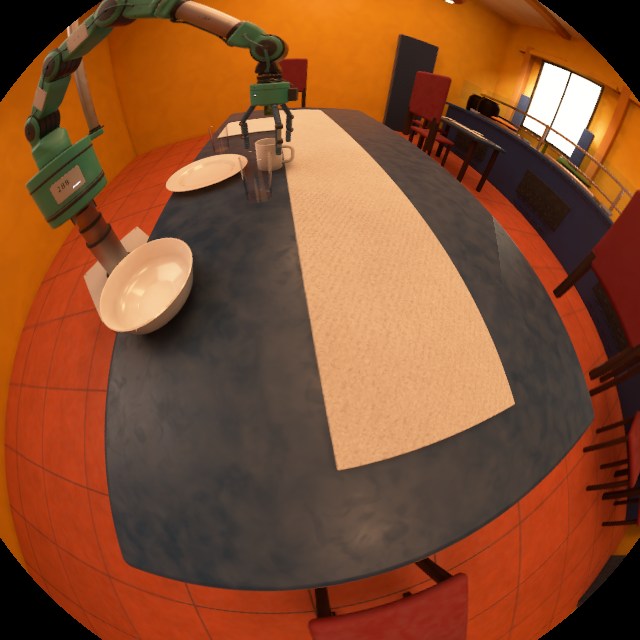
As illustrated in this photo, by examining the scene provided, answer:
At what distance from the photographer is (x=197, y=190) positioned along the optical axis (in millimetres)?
508

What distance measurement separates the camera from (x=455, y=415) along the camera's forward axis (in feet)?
0.85

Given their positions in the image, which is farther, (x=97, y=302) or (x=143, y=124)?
(x=143, y=124)

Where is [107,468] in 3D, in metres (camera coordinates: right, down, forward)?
(-0.309, 0.216, 0.186)

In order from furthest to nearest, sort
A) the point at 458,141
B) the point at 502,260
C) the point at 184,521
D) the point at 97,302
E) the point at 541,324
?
the point at 458,141 → the point at 97,302 → the point at 502,260 → the point at 541,324 → the point at 184,521

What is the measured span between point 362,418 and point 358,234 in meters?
0.32

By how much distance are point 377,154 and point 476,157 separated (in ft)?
12.89

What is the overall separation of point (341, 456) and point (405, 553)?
6.65 inches

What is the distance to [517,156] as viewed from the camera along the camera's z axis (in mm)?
1923

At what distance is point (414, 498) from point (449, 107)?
5675 millimetres

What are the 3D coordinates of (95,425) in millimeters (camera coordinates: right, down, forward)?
(-1260, 592, 773)

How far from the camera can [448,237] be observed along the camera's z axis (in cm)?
45.4

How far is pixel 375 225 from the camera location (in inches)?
17.25

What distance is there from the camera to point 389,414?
261 millimetres

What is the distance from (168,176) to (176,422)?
3.17m

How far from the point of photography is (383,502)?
8.25 inches

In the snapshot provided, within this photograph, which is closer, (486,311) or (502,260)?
(486,311)

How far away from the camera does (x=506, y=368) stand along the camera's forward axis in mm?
301

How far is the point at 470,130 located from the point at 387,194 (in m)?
3.06

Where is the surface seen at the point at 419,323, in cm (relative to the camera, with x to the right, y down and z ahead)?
(14.9, 0.5, 32.8)

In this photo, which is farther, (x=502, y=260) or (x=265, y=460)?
(x=502, y=260)

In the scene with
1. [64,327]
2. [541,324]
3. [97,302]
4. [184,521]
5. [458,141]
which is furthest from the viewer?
[458,141]

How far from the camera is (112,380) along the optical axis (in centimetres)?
25.3
